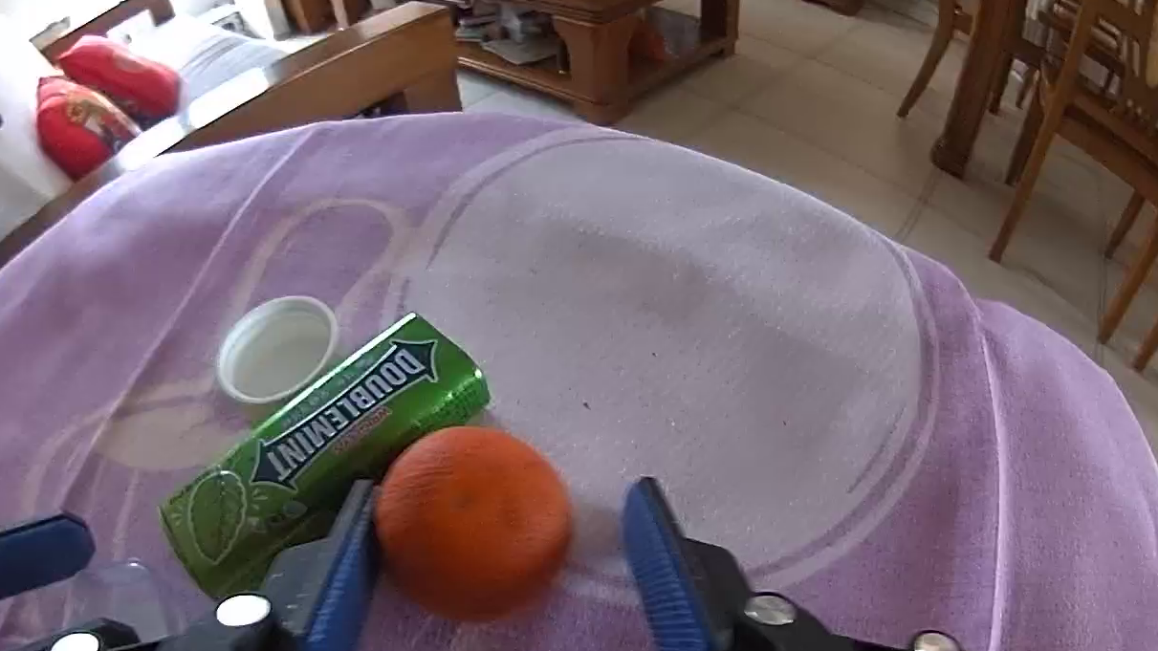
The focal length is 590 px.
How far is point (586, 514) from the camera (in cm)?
11.8
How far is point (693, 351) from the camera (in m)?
0.135
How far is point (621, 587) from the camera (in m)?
0.107
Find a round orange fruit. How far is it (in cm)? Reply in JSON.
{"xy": [472, 521], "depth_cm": 10.2}
